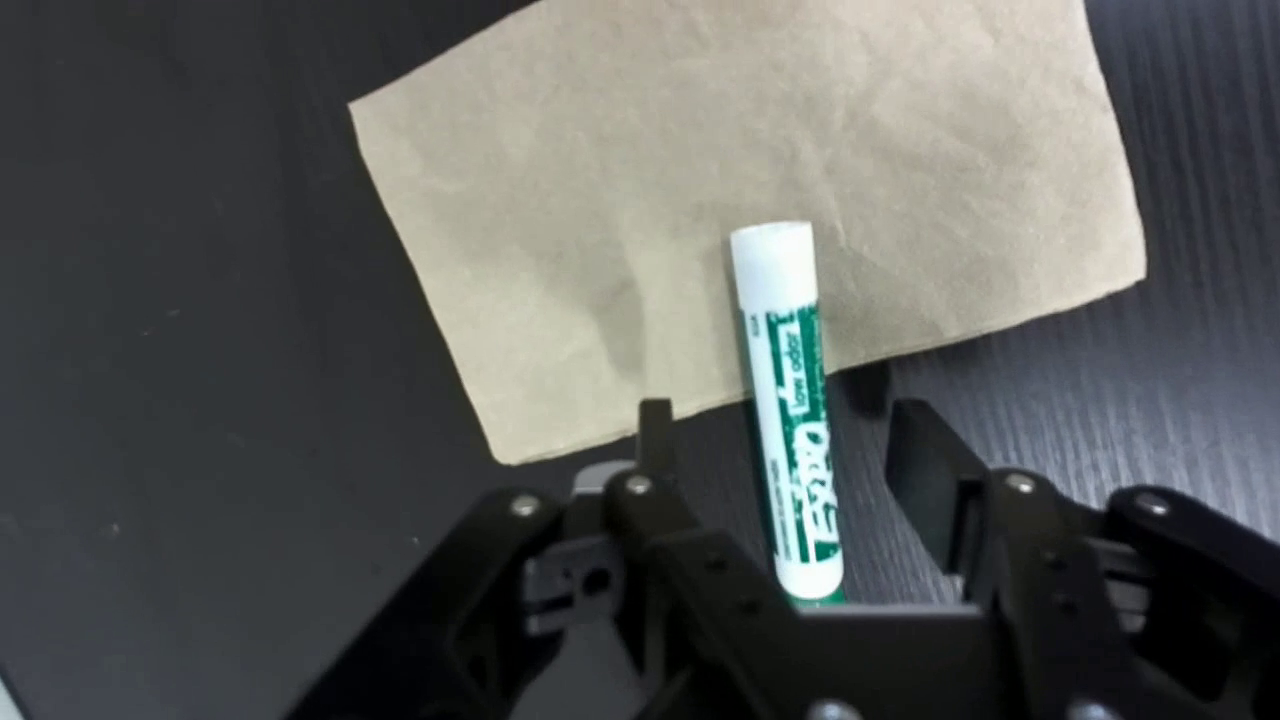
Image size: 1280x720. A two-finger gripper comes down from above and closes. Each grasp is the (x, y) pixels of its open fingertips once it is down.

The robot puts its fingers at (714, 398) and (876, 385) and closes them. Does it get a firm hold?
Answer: Yes

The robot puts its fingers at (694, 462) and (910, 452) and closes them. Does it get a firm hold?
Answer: Yes

